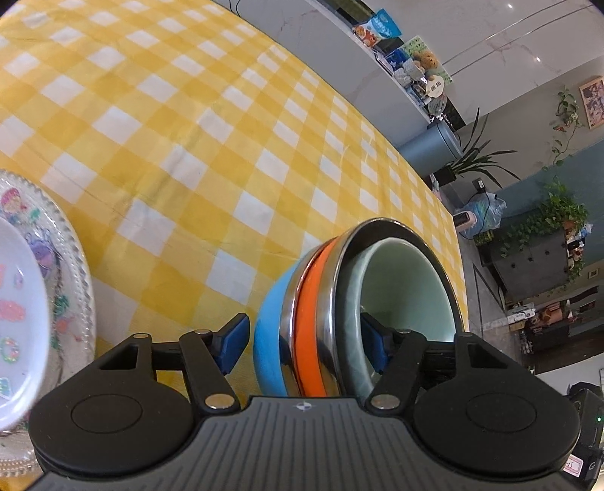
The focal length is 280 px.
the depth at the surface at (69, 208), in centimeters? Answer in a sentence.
The z-distance from the camera to the surface at (69, 208) is 12.0 cm.
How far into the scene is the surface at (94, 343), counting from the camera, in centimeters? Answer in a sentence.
The depth of the surface at (94, 343) is 10.0 cm.
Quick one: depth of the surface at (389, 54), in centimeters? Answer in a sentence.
From the viewpoint of this photo, the surface at (389, 54) is 136.4 cm away.
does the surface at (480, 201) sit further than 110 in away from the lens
Nope.
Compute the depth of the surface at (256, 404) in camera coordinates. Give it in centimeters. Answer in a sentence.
The camera sees the surface at (256, 404) at a depth of 5.8 cm.
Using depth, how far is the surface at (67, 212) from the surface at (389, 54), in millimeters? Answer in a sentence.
The surface at (67, 212) and the surface at (389, 54) are 1846 mm apart.
